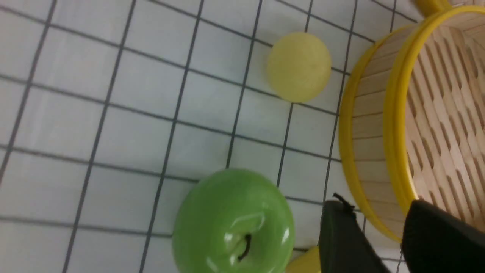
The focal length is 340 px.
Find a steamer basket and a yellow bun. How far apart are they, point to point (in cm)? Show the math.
Steamer basket: pixel (394, 113), depth ≈ 25.7 cm
Yellow bun: pixel (298, 67), depth ≈ 27.4 cm
Gap across the image ≈ 7.9 cm
Depth gap = 27.4 − 25.7 = 1.7 cm
Straight-line distance = √(gap across the image² + depth gap²) = √(7.9² + 1.7²) = 8.1 cm
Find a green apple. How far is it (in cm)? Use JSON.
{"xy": [233, 224], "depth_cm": 19.6}
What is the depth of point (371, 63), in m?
0.304
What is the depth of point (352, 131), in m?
0.301
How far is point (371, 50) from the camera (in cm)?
32.2
